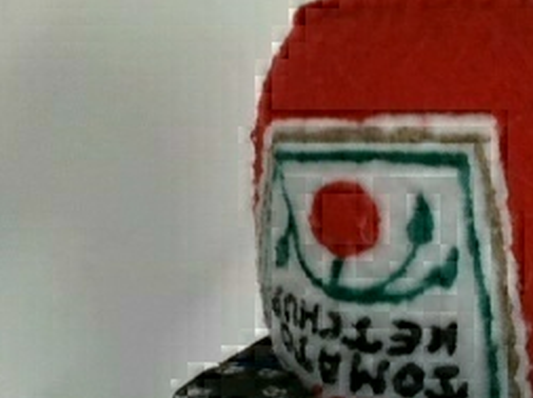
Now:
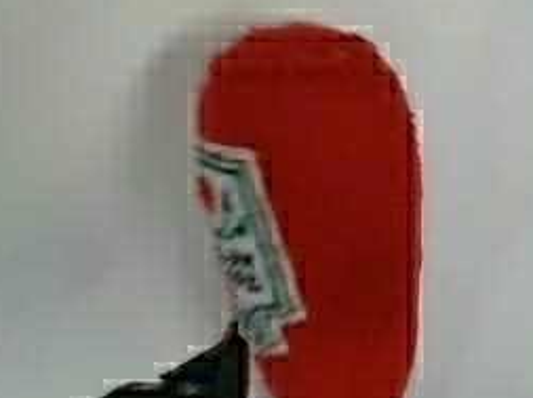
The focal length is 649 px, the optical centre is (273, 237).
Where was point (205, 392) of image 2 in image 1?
on the gripper
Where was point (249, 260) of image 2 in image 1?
moved
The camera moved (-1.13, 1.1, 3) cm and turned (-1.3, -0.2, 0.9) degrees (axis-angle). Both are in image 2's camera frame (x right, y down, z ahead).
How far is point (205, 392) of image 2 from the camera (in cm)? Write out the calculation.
Match in image 1: it moves with the camera, so can't triangulate
Estimated depth ≈ 12.3 cm
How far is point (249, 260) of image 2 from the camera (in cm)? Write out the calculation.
Match in image 1: it moved, so can't triangulate
Estimated depth ≈ 18.4 cm
